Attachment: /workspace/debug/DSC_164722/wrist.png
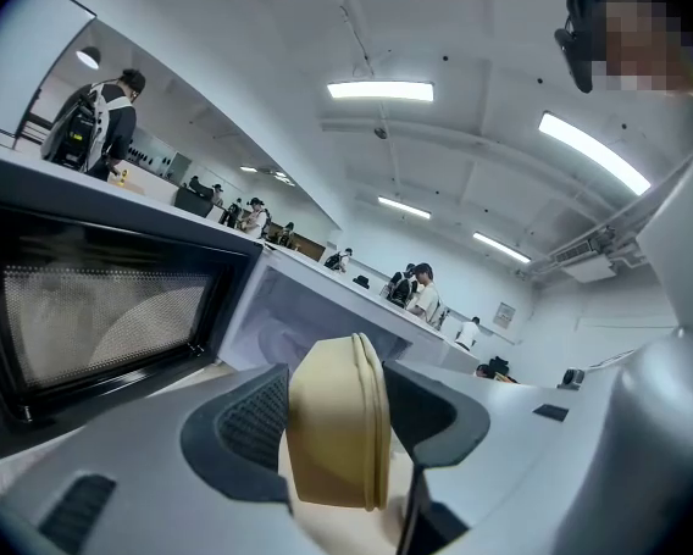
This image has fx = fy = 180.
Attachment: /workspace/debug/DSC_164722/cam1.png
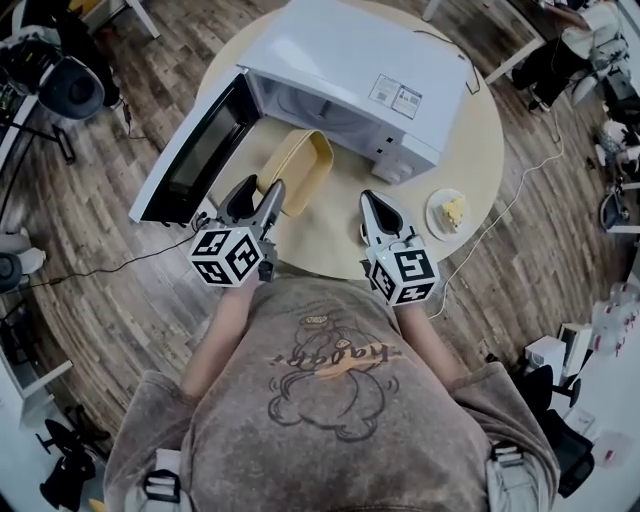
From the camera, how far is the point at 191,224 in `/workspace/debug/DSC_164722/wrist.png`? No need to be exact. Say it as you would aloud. Thirteen centimetres.
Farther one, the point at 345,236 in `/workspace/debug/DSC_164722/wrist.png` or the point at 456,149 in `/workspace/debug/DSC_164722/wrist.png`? The point at 345,236 in `/workspace/debug/DSC_164722/wrist.png`.
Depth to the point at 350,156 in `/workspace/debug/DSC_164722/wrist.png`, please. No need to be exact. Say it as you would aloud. Three hundred sixty-four centimetres.
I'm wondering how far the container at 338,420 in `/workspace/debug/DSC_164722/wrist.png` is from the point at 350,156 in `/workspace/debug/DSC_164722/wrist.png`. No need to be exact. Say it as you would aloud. Four hundred fifty centimetres.
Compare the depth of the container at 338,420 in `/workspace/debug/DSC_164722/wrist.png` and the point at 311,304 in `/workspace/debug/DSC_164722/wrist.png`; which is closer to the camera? The container at 338,420 in `/workspace/debug/DSC_164722/wrist.png`.
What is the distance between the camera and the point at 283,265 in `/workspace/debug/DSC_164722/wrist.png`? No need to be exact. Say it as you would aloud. Twenty-eight centimetres.
